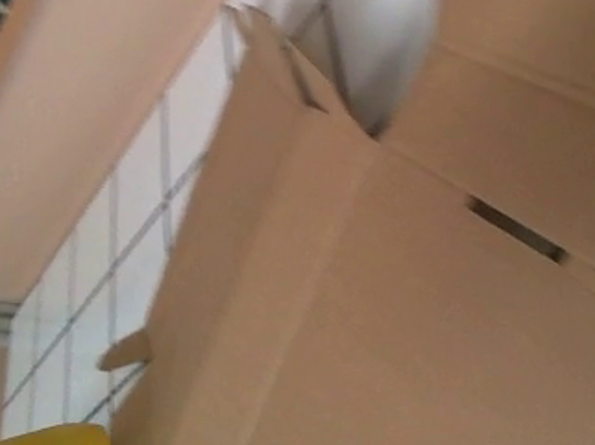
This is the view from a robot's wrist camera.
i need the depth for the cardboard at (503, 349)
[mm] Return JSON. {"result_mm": 217}
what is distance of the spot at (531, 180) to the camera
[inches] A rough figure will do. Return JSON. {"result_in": 9}
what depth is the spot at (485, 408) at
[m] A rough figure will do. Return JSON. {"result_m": 0.22}
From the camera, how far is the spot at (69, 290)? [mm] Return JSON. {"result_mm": 682}
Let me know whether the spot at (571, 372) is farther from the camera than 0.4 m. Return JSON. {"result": false}
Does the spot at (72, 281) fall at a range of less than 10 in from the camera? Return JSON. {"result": false}
